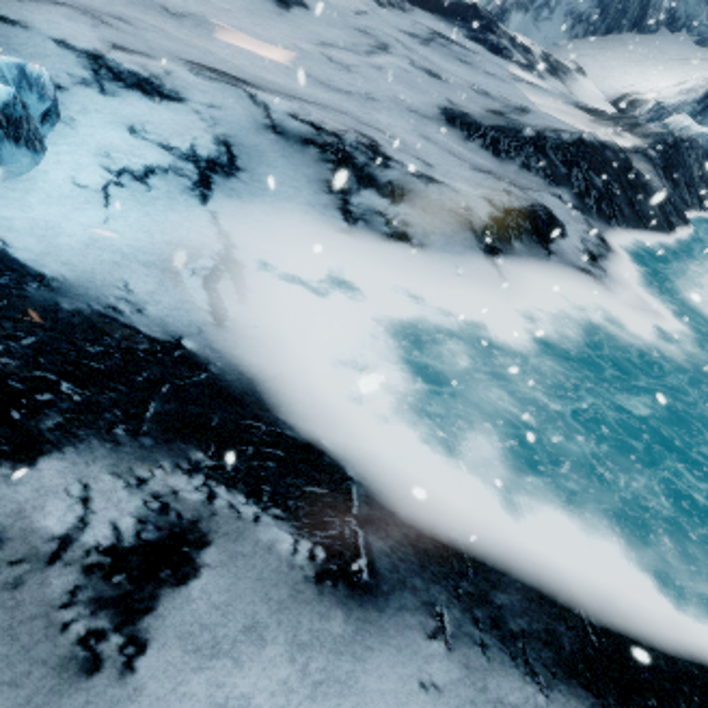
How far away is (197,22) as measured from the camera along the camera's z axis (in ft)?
38.9

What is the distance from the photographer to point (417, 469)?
5.08 meters

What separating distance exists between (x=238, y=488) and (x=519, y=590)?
72.0 inches

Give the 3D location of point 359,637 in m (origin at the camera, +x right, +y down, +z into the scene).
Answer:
(0.04, 1.34, 3.31)

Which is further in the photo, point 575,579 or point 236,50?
point 236,50

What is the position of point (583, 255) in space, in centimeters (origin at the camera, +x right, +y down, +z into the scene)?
(344, -146, 991)

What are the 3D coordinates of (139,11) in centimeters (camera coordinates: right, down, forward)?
(-329, -536, 1117)

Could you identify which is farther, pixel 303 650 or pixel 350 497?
pixel 350 497

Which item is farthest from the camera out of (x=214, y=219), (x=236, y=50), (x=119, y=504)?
(x=236, y=50)

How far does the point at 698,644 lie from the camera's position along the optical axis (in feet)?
14.8

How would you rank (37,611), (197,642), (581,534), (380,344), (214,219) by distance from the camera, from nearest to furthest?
(37,611), (197,642), (581,534), (380,344), (214,219)

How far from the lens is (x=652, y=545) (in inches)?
216

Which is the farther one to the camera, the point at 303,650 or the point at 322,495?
the point at 322,495

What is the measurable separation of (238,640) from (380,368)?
10.9 ft

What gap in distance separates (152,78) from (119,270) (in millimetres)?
3856

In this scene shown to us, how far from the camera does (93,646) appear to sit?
277 cm

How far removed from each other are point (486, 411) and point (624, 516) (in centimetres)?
149

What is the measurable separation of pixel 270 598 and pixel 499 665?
1239 mm

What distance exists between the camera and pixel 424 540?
4.25m

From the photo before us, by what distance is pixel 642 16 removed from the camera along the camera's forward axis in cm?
3125

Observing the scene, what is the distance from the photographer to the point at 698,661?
13.9 ft

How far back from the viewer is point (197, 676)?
285 centimetres

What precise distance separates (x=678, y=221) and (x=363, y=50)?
784 cm
